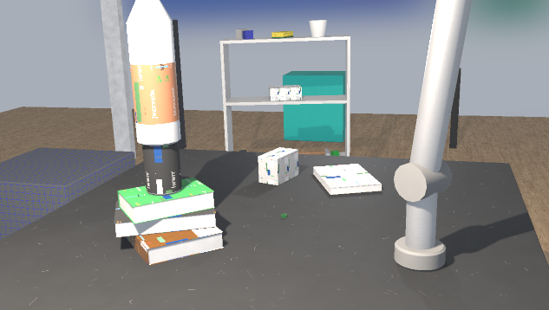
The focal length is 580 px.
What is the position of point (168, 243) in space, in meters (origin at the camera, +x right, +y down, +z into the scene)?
(-0.202, 0.169, 1.086)

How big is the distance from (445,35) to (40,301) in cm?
79.0

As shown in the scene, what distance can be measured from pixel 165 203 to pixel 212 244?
0.411 ft

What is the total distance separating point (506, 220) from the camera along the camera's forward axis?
1.26 meters

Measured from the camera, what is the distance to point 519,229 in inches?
47.57

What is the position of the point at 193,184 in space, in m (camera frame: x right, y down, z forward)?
(-0.173, 0.062, 1.225)

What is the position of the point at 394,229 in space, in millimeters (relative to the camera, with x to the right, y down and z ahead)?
(250, 157, 1218)

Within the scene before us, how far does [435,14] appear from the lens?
3.029 feet

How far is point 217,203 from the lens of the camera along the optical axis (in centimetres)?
140.0

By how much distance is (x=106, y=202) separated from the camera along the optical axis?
143.3 cm

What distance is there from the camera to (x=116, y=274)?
1038 millimetres

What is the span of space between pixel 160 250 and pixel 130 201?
121 millimetres

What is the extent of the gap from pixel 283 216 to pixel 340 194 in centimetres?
21.5

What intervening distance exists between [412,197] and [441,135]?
118mm

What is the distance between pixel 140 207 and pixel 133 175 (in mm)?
576

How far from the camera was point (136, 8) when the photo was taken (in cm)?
106.6

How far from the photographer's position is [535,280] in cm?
99.2

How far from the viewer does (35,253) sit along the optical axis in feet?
3.73
